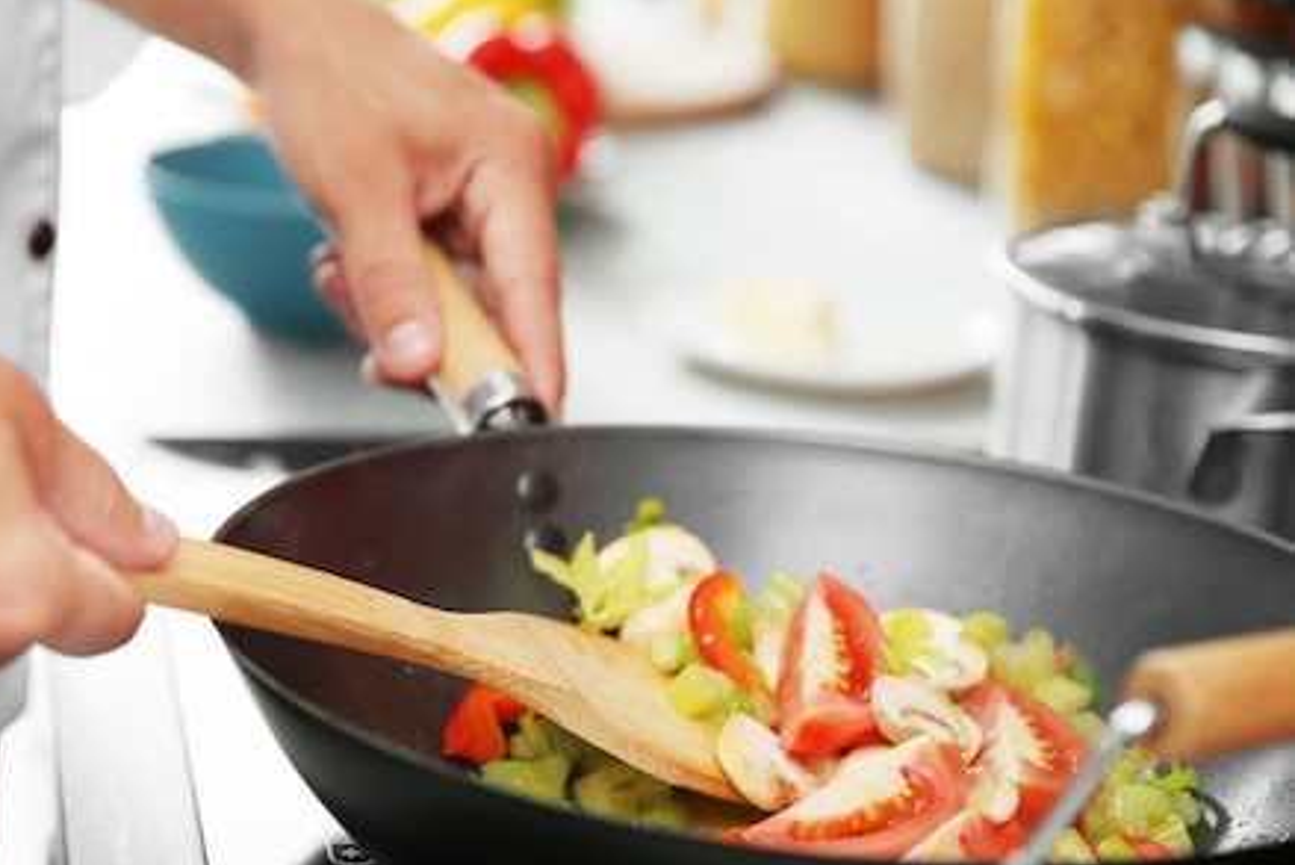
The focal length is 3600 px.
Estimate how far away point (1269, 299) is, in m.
1.273
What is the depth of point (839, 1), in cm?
209.0
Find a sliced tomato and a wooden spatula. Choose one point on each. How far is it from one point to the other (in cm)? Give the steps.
Sliced tomato: pixel (871, 804), depth ≈ 101.2 cm
Wooden spatula: pixel (452, 645), depth ≈ 103.3 cm
Gap across the image ≈ 12.5 cm
Depth gap = 103.3 − 101.2 = 2.1 cm
Total distance = √(gap across the image² + depth gap²) = √(12.5² + 2.1²) = 12.7 cm
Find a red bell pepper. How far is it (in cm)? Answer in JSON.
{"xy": [538, 78], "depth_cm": 179.1}
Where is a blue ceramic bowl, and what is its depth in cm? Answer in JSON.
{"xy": [246, 231], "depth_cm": 151.8}
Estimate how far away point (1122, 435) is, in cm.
125.0
